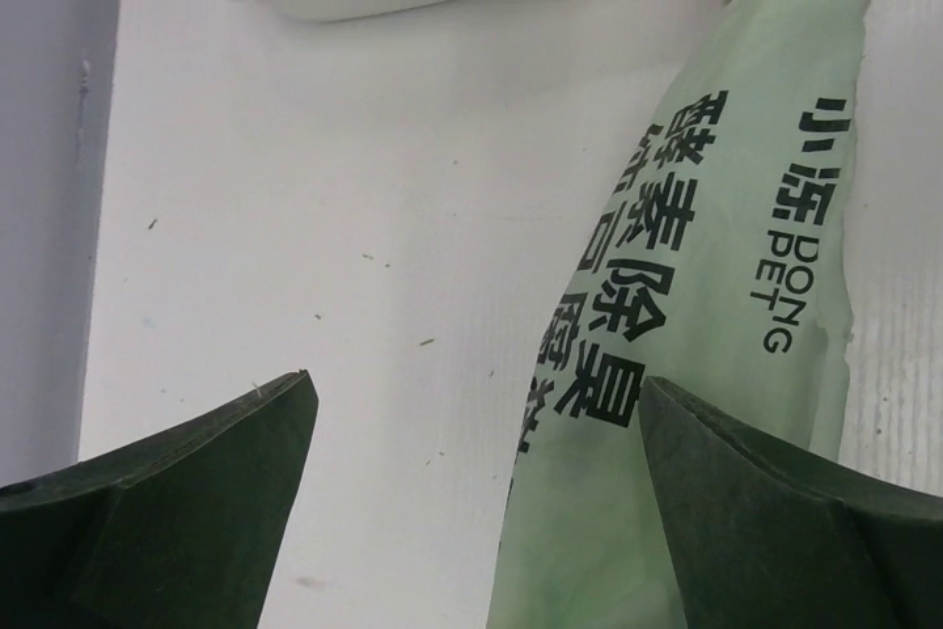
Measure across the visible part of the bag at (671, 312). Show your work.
Actual size ≈ 7.9 cm
Edge pixels: (566, 293), (845, 345)
Size in the image = √((845 − 566)² + (345 − 293)²) = 284 px
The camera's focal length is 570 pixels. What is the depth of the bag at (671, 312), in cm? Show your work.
Distance = focal length × actual size / size in the image = 570 × 7.9 / 284 = 15.9 cm
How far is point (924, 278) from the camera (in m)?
0.283
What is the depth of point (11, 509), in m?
0.060
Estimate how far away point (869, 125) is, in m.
0.294
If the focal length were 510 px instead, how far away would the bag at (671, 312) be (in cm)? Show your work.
Distance = focal length × actual size / size in the image = 510 × 7.9 / 284 = 14.2 cm
